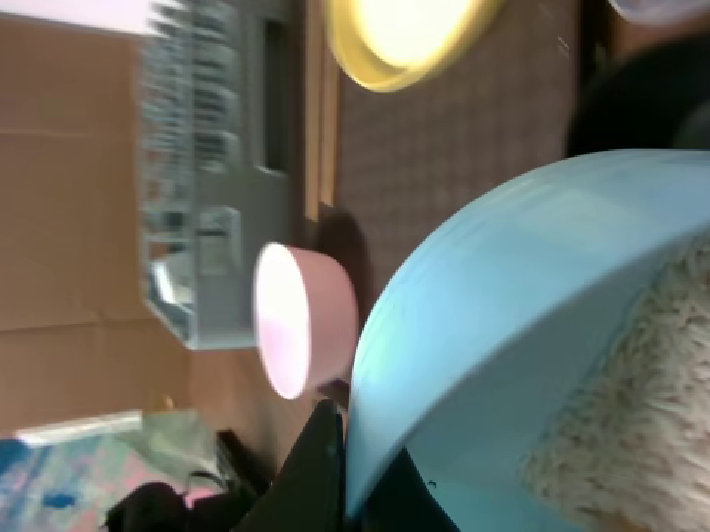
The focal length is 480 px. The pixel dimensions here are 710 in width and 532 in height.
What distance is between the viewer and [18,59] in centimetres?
89.2

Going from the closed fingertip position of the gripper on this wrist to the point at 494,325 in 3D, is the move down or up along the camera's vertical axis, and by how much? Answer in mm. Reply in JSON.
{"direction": "up", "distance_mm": 27}

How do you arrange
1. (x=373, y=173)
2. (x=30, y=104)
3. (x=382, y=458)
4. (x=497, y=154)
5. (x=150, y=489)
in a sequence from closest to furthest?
(x=382, y=458), (x=497, y=154), (x=373, y=173), (x=150, y=489), (x=30, y=104)

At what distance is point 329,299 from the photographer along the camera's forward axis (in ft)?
1.099

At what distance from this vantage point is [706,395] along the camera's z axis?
119 mm

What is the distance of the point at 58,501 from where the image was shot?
99.5 centimetres

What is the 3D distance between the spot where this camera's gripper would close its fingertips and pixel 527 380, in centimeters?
5.2

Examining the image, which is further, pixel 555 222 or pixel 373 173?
pixel 373 173

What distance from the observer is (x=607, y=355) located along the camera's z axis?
0.126m

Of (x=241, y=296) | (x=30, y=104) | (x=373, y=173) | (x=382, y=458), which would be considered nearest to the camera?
(x=382, y=458)

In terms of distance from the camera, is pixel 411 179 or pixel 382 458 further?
pixel 411 179

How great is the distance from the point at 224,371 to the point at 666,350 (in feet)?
2.340

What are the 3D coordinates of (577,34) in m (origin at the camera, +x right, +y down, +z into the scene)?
(0.087, -0.091, 0.189)

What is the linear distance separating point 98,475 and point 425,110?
43.79 inches

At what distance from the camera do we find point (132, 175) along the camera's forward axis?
3.273ft

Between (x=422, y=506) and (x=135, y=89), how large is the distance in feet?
3.661

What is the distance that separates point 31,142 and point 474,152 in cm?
97.8

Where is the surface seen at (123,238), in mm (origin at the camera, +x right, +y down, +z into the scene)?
(-488, -58, 998)

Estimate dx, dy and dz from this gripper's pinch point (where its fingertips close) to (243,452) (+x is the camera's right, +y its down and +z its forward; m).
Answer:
(-0.156, 0.230, 0.581)

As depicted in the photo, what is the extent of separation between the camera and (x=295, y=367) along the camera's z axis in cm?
40.4

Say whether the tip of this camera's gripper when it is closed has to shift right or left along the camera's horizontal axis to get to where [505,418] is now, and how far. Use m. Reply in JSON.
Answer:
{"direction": "right", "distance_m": 0.041}

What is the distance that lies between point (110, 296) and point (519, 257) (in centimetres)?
107.4

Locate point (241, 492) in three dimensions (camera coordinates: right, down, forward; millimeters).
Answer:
(-138, 277, 581)

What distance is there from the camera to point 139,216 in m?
1.010

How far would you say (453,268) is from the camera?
0.072 meters

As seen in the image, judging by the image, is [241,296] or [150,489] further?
[150,489]

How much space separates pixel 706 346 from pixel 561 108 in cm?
11.6
